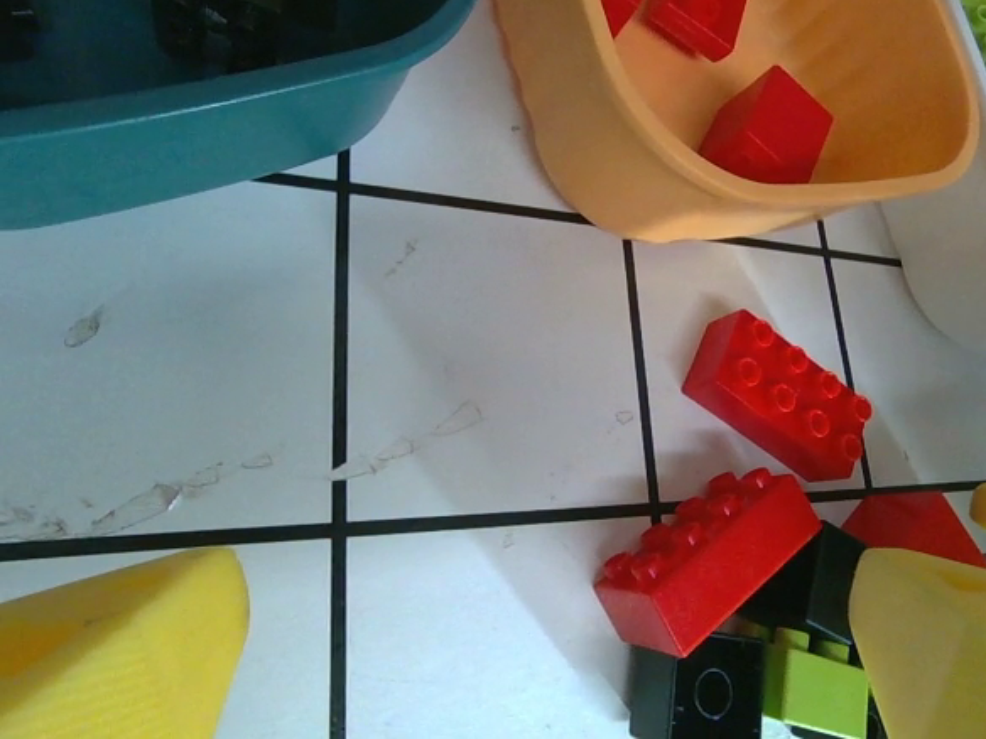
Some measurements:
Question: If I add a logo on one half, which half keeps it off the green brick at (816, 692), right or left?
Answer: left

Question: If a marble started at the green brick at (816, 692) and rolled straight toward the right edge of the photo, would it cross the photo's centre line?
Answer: no

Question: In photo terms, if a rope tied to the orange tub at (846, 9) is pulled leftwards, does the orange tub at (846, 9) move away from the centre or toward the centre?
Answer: toward the centre

